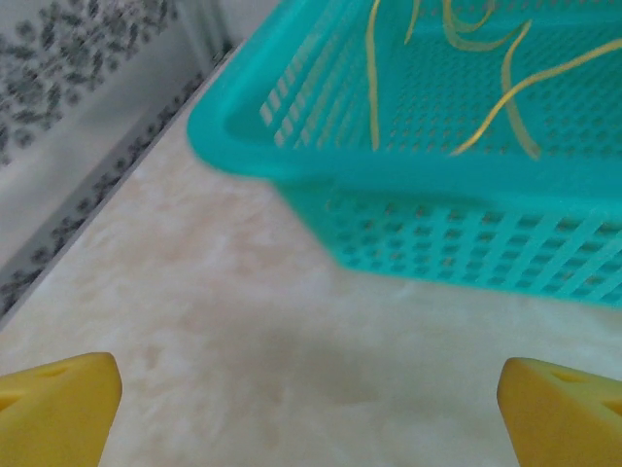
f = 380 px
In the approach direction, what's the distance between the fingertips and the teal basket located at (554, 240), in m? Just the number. 0.043
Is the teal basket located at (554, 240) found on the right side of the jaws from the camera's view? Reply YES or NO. YES
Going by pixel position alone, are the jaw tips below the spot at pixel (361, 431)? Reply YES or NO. NO
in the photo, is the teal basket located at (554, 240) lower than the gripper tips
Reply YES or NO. NO
